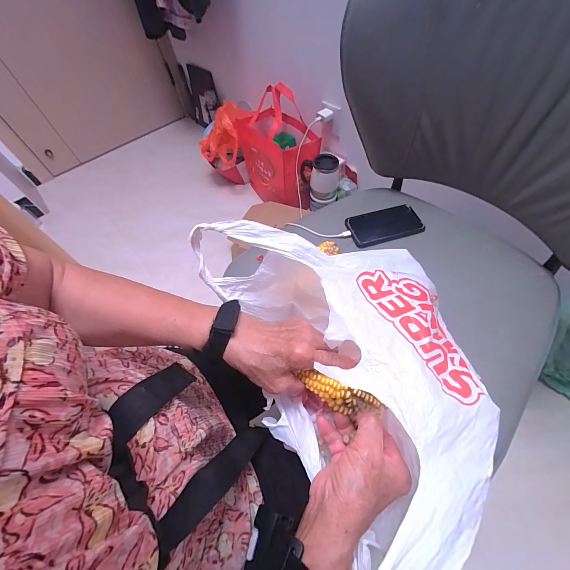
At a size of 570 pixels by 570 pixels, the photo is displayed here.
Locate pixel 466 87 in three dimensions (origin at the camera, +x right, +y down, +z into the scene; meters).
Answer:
(0.267, -0.291, 0.417)

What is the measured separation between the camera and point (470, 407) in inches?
8.82

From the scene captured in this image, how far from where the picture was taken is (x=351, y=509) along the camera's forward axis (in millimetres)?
215

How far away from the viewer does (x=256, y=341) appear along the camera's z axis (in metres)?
0.283

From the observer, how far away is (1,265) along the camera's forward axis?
8.32 inches

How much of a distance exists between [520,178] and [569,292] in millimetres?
477

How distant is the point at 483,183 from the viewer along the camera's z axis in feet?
1.653

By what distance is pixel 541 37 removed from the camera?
0.351 metres

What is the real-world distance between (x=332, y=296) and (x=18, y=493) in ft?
0.787

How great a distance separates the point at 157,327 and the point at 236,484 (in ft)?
0.698

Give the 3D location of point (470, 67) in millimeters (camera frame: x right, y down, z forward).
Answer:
(265, -310, 405)

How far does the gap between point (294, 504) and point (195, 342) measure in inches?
8.86

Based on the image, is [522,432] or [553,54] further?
[522,432]

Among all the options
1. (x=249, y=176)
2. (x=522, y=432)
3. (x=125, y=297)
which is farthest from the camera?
(x=249, y=176)

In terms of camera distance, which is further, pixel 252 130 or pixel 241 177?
pixel 241 177

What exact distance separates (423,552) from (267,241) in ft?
0.851

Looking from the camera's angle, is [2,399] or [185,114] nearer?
[2,399]

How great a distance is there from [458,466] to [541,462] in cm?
71.0

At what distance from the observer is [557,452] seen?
65.7 centimetres

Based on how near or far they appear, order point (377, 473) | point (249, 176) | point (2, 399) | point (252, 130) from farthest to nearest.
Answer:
point (249, 176) > point (252, 130) > point (377, 473) > point (2, 399)

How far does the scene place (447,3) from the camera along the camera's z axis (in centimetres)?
37.8

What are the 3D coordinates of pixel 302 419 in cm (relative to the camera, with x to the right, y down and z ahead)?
(2.0, 15.3, 32.1)

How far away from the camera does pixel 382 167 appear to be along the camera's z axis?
0.568 meters
